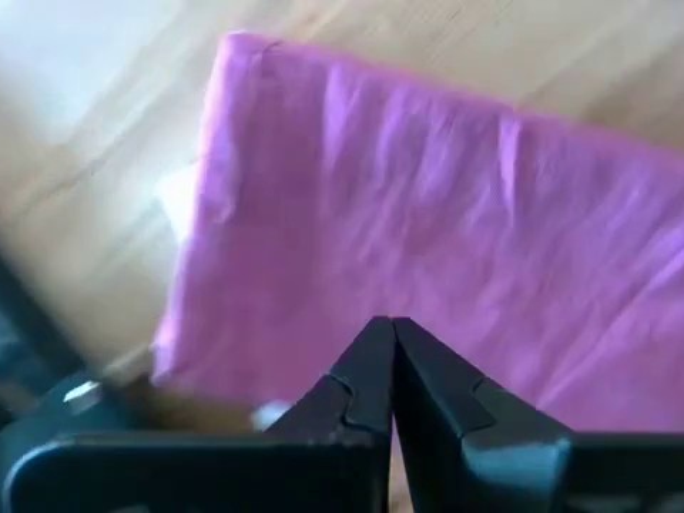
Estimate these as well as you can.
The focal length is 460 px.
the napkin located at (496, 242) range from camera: 0.140 m
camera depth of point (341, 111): 0.140 m
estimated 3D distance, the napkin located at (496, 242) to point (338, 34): 0.079 m
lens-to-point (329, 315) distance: 0.159 m
